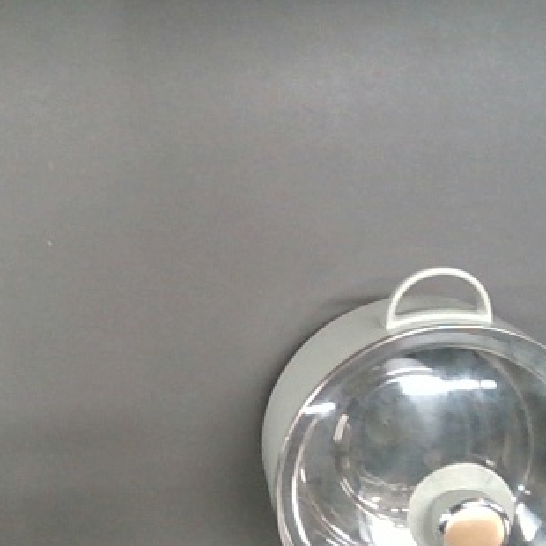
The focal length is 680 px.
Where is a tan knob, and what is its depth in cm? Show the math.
Location: (472, 532)
Endpoints: (442, 532), (506, 532)
Apparent size = 506 - 442 = 64 px
Real size ≈ 3.9 cm
Distance = focal length × real size / apparent size = 680 × 3.9 / 64 = 41.4 cm
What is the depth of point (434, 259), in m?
0.567
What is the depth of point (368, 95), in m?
0.538
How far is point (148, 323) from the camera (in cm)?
58.0
